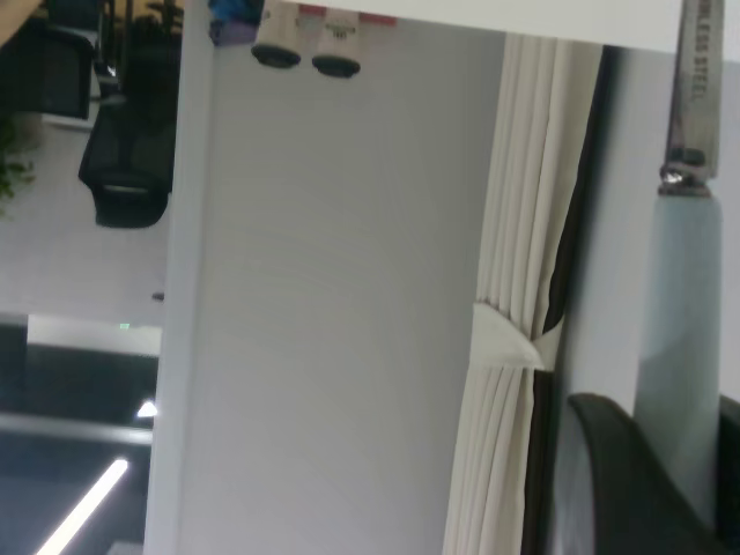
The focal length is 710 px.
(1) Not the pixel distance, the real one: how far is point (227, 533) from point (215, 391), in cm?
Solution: 30 centimetres.
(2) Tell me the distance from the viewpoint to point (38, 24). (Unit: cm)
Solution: 225 centimetres.
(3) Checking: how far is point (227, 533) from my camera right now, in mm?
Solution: 1462 millimetres.
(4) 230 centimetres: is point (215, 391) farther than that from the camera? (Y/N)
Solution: N.
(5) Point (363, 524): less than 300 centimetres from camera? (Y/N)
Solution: Y.
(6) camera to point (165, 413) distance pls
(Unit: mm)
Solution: 1409 millimetres.
